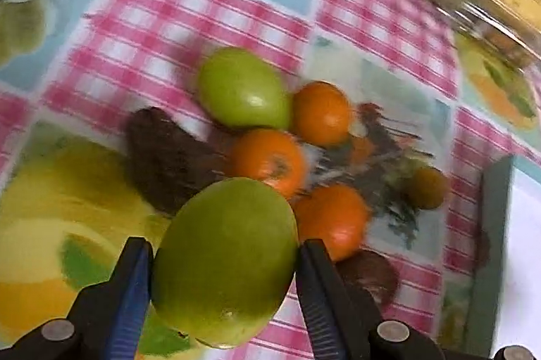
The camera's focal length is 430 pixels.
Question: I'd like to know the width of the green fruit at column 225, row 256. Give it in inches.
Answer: 1.4 inches

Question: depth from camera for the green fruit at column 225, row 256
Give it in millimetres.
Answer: 101 millimetres

